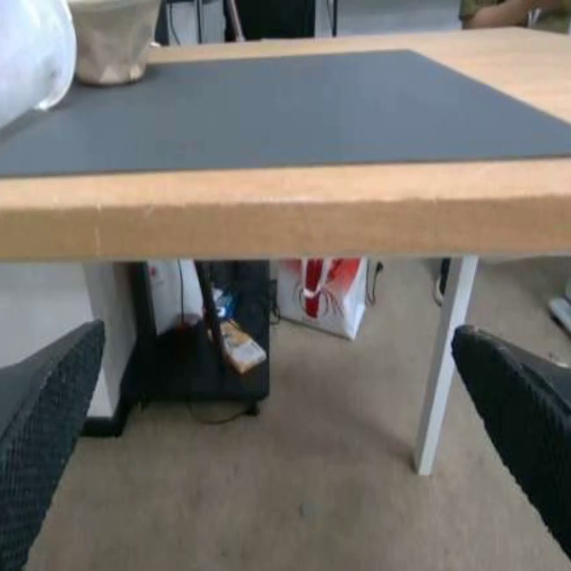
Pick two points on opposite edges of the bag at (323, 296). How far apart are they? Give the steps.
Real span ≈ 28.9 cm
Edges: (278, 294), (364, 298)
Span in pixels = √((364 − 278)² + (298 − 294)²) = 86 px
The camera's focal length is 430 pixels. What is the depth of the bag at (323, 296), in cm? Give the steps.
Depth = focal length × real span ÷ span in pixels = 430 × 28.9 ÷ 86 = 144.5 cm
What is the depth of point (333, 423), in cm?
114.3
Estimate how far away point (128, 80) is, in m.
0.438
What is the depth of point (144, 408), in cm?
121.2
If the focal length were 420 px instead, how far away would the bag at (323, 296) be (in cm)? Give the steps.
Depth = focal length × real span ÷ span in pixels = 420 × 28.9 ÷ 86 = 141.1 cm
